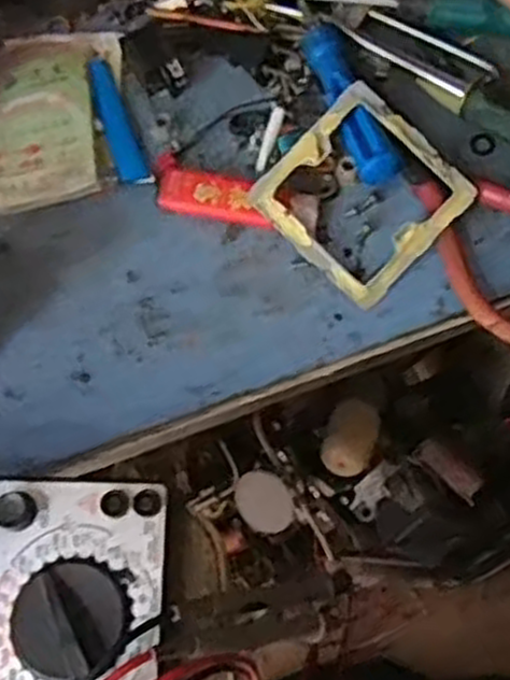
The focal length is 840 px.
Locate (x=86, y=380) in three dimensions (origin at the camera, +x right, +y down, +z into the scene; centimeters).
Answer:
(-8.0, 2.0, 41.9)

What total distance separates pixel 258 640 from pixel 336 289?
0.550ft

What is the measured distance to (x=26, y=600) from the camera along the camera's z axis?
339 millimetres

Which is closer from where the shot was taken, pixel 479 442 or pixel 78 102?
pixel 78 102

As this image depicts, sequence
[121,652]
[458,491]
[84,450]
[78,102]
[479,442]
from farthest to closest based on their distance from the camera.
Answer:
[479,442]
[458,491]
[78,102]
[84,450]
[121,652]

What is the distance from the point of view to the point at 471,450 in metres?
0.82

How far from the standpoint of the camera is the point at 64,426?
16.18 inches

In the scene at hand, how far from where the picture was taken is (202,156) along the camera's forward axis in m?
0.45

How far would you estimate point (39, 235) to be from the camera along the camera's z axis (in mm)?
440

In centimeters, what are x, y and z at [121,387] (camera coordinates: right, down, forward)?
(-6.3, 2.3, 41.5)

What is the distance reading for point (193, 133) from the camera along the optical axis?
1.488 ft

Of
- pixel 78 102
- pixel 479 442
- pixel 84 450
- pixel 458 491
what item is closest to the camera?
pixel 84 450

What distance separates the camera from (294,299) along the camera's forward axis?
16.41 inches

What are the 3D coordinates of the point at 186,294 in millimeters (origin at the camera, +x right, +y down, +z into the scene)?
(-33, -23, 424)

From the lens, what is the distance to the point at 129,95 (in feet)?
1.52

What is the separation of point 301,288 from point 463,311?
8.1cm

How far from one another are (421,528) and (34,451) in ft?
1.46

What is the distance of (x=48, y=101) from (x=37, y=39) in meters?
0.04

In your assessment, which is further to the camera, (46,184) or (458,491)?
(458,491)

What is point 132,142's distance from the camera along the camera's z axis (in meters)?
0.45

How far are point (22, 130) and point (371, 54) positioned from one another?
18.9 cm

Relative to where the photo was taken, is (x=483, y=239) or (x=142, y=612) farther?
(x=483, y=239)

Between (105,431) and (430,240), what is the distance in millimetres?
182
